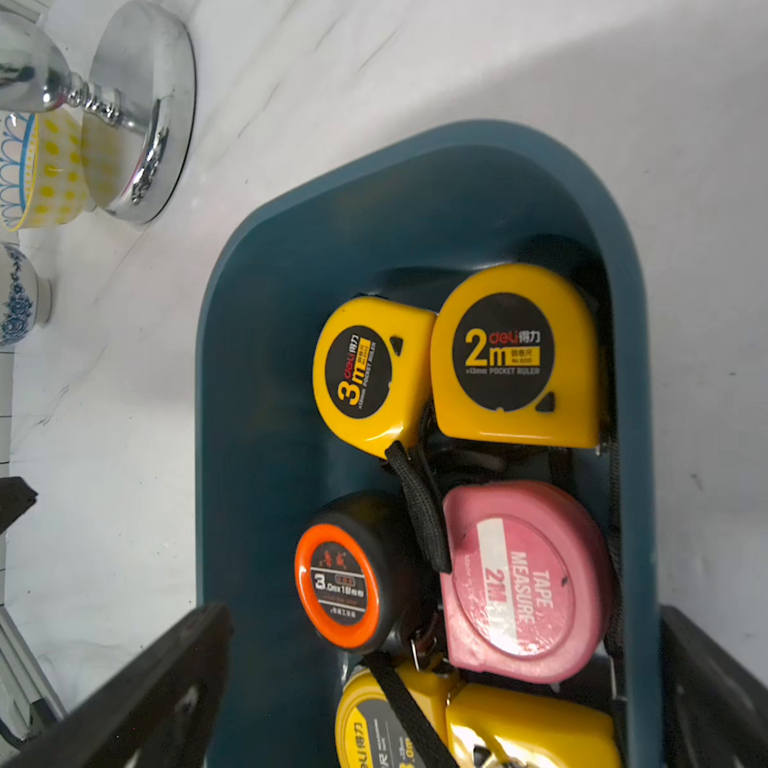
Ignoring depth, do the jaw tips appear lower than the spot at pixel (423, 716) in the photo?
No
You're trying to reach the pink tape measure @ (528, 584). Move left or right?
Right
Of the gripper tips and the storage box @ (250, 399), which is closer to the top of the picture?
The storage box @ (250, 399)
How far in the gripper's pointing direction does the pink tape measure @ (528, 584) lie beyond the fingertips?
Roughly 28 mm
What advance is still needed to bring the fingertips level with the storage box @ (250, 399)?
Roughly 97 mm
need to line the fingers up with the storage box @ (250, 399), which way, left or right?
Left
